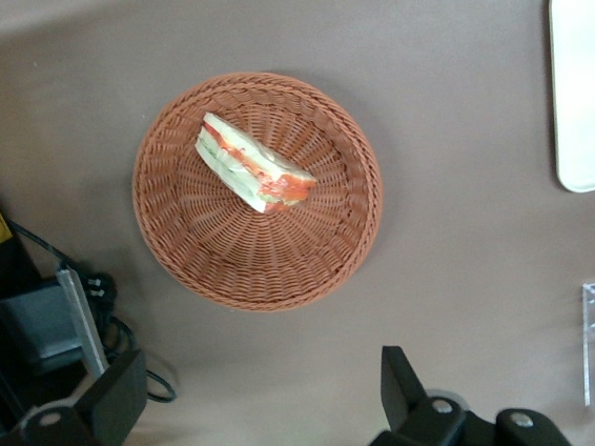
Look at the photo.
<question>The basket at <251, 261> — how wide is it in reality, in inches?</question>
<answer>11.3 in</answer>
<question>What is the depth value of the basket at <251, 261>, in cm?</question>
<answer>52.8 cm</answer>
